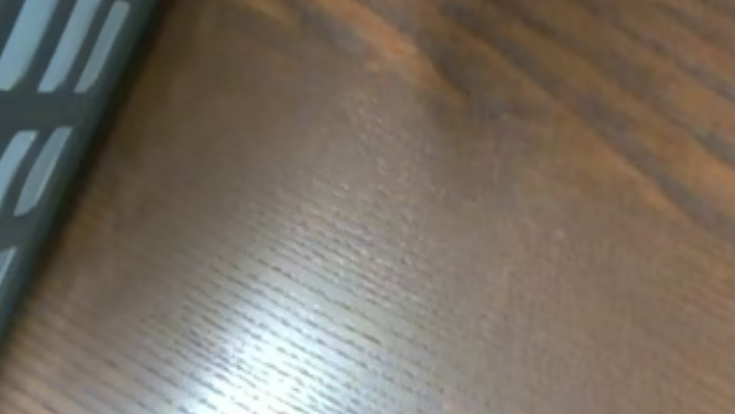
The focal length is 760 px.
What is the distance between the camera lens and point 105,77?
0.212 metres

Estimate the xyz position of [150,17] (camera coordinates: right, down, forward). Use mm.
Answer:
(-69, -61, 241)

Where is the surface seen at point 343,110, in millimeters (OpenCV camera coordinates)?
(-8, -31, 241)

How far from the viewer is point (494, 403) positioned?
0.243 meters

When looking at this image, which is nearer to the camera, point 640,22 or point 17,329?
point 640,22

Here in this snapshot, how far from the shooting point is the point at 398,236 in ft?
0.795

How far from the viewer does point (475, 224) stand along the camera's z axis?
24.0 centimetres

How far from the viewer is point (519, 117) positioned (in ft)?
0.775

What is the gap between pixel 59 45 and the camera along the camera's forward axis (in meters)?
0.168

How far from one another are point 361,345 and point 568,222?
0.252 feet

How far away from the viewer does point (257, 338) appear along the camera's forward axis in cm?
24.9

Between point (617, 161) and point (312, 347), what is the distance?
11.3 cm

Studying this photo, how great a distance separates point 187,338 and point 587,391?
131 mm

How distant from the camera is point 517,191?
9.37 inches

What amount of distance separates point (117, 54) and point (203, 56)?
38mm

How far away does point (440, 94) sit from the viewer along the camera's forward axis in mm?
238

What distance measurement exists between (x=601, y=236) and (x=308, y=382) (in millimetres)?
105

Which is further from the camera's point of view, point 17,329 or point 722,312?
point 17,329

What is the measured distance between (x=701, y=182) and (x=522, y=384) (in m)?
0.084

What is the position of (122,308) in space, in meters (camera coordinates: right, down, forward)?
(-0.082, 0.034, 0.252)
